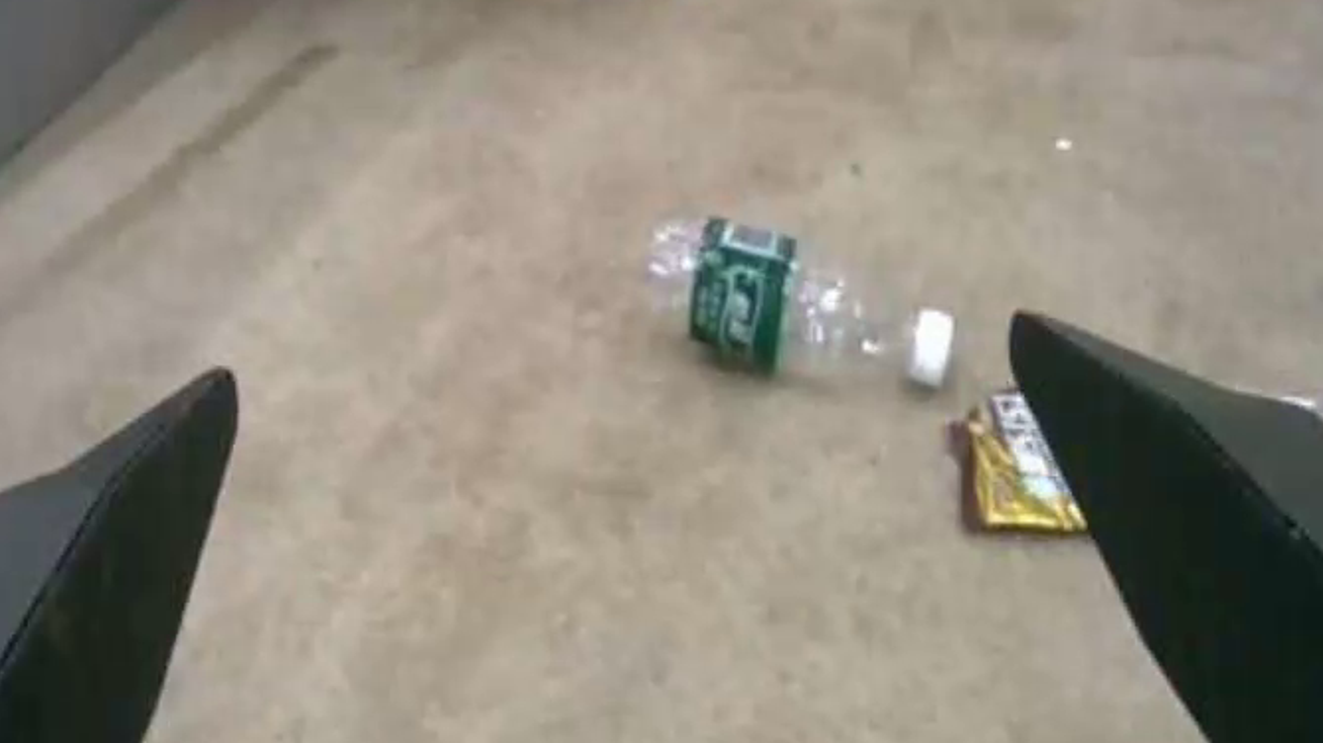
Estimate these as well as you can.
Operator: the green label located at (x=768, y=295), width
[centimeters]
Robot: 6
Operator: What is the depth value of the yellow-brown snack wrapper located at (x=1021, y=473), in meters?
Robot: 0.50
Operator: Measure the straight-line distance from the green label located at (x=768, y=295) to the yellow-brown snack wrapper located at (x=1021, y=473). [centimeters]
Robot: 15
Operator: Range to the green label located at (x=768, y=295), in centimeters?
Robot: 56
